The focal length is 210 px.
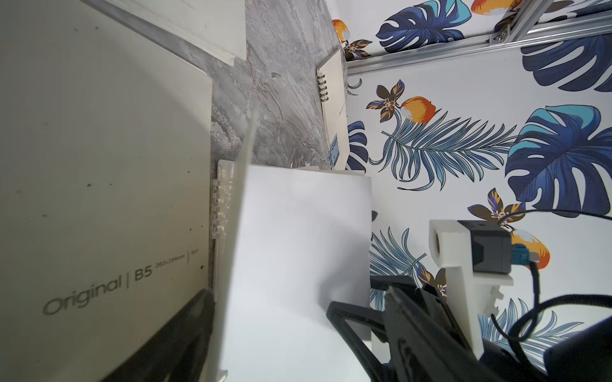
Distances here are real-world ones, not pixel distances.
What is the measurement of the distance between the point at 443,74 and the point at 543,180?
33.9 centimetres

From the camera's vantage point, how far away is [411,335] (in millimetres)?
75

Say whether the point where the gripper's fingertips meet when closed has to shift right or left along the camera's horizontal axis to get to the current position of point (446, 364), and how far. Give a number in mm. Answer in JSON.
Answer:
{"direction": "right", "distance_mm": 39}

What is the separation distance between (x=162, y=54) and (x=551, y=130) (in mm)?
768

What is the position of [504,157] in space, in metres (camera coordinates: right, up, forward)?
(0.507, 0.055, 0.534)

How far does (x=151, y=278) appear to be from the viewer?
12.7 centimetres

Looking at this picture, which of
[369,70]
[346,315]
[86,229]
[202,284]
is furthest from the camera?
[369,70]

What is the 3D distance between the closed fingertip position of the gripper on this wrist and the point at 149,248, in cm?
9.6

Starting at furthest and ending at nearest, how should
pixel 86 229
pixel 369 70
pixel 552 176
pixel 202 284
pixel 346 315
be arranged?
1. pixel 369 70
2. pixel 552 176
3. pixel 346 315
4. pixel 202 284
5. pixel 86 229

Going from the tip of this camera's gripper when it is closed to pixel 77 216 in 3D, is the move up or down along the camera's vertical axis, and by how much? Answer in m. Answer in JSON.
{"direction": "up", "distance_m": 0.035}

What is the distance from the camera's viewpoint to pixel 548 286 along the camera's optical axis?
1.599 feet

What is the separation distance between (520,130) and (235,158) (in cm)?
68.9

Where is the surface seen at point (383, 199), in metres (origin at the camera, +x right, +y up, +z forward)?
(0.249, -0.053, 0.651)

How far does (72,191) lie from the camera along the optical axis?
0.096 m

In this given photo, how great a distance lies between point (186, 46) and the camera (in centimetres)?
14.8

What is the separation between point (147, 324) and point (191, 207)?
0.068 m

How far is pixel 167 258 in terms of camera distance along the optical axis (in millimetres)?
137

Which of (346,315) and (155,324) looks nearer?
(155,324)

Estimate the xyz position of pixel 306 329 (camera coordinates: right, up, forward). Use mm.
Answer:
(4, -126, 194)

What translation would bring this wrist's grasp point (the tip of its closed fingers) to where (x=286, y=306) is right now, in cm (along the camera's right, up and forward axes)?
(-1.3, -5.3, 9.3)

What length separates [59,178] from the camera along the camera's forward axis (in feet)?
0.302

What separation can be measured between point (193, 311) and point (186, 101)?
0.125 metres

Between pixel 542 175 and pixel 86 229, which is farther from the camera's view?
pixel 542 175

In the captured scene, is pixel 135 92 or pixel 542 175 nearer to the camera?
pixel 135 92

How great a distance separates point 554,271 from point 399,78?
0.581 m

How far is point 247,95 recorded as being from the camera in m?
0.209

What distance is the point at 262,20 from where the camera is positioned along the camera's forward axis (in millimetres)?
230
